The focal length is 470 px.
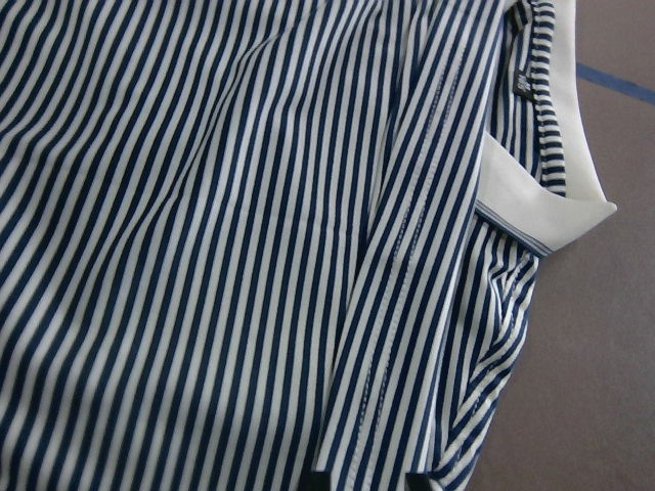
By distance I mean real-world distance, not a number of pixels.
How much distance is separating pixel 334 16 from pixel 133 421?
20.5cm

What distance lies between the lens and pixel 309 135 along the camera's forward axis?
218 mm

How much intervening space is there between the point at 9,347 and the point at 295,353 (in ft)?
0.34

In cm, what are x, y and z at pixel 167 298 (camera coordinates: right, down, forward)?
(-6.3, 2.1, 18.4)

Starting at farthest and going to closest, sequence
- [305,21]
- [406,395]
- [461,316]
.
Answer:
[305,21] → [461,316] → [406,395]

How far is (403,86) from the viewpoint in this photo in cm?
23.1

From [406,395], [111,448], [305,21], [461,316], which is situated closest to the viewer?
[111,448]

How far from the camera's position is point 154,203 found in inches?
7.73

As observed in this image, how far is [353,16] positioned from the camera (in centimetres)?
24.2

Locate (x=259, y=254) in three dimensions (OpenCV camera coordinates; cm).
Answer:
(-2.9, 0.4, 19.8)

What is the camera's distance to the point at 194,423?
0.571 ft

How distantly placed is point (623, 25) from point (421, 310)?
0.803 feet

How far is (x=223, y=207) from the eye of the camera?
19.9 cm

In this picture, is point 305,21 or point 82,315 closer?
point 82,315

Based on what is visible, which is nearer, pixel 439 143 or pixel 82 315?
pixel 82 315

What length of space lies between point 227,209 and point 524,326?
0.14 m

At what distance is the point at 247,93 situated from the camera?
213 mm

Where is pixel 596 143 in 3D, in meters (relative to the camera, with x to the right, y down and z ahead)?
(0.150, -0.056, 0.265)

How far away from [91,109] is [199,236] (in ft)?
0.24

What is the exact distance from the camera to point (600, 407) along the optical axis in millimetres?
219

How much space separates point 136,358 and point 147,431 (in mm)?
26

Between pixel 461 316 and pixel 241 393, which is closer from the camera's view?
pixel 241 393

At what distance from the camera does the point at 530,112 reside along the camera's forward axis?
0.830 ft
